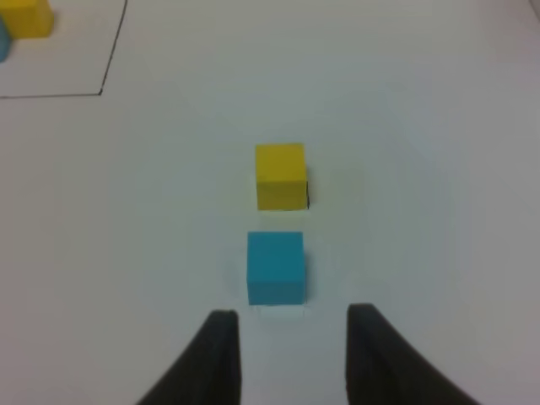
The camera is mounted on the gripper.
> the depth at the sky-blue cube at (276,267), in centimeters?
36.4 centimeters
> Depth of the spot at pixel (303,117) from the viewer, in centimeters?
50.9 centimeters
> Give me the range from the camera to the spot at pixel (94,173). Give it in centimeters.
46.5 centimeters
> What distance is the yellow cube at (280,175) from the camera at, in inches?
16.2 inches
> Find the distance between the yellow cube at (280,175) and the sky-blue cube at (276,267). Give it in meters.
0.084 meters
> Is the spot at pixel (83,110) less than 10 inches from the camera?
no
